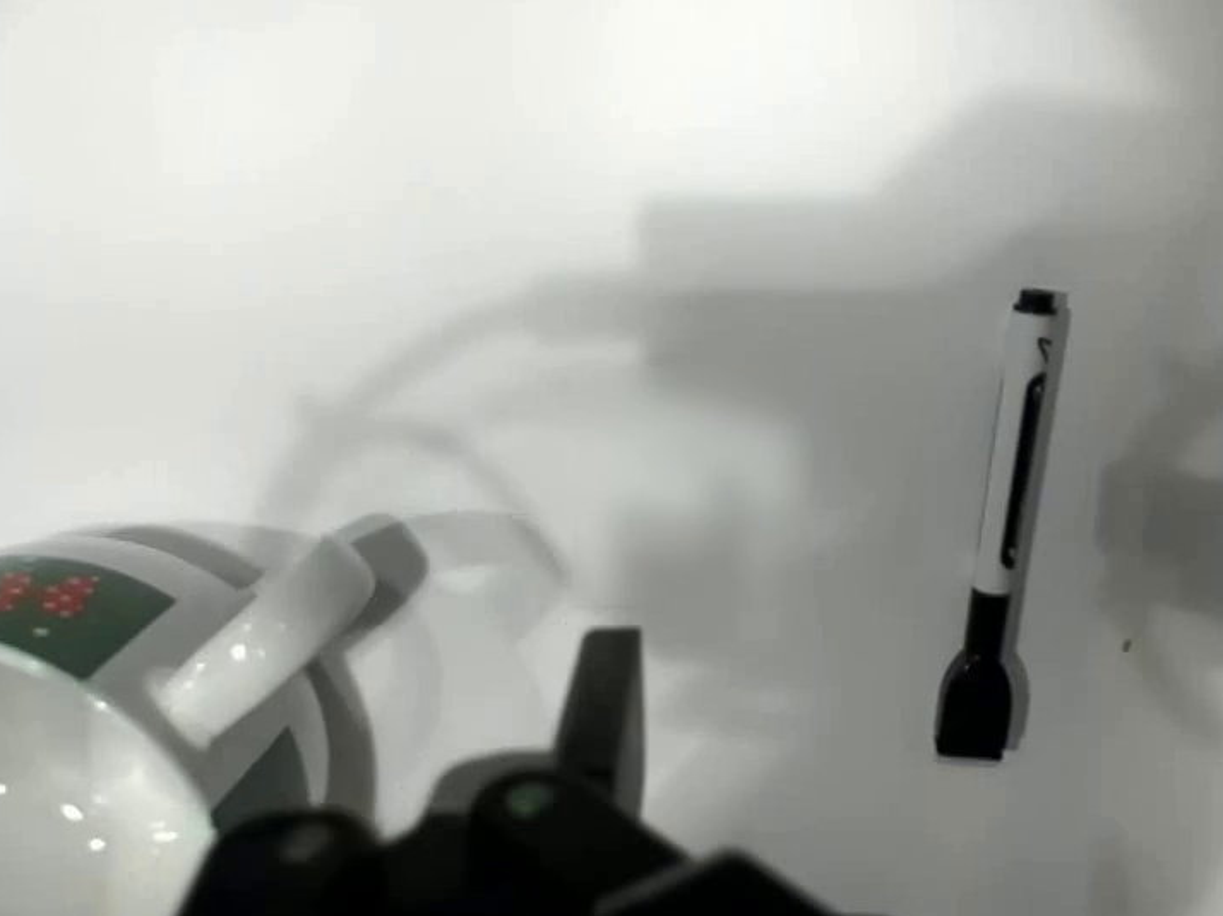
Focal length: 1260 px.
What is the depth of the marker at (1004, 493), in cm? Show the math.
True span ≈ 12.2 cm
Edge pixels: (970, 758), (1031, 289)
Span in pixels = √((1031 − 970)² + (758 − 289)²) = 473 px
Distance = focal length × true span ÷ span in pixels = 1260 × 12.2 ÷ 473 = 32.5 cm
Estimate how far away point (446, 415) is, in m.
0.317
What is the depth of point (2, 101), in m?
0.298
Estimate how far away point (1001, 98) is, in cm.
29.0
